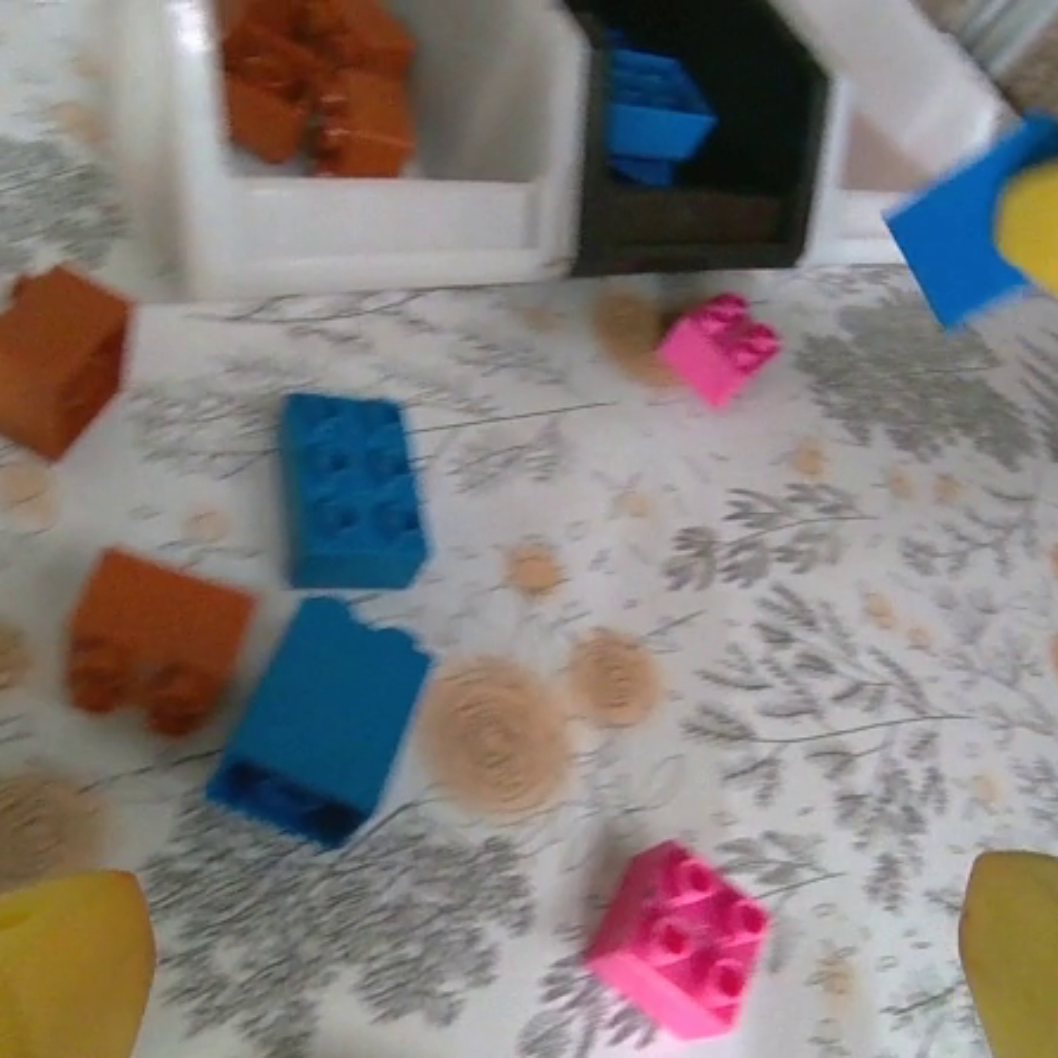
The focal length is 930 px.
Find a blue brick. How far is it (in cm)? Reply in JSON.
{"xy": [309, 753], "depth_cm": 18.0}
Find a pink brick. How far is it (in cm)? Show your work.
Location: (679, 938)
Opposite edges: (617, 893), (746, 990)
Apparent size = sqrt((746 - 617)^2 + (990 - 893)^2) = 161 px
True size ≈ 3.5 cm
Distance = focal length * true size / apparent size = 930 * 3.5 / 161 = 20.2 cm
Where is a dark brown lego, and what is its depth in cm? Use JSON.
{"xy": [46, 368], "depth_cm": 19.5}
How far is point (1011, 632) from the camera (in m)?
0.353
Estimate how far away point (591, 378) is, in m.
0.319
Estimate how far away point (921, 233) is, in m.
0.215
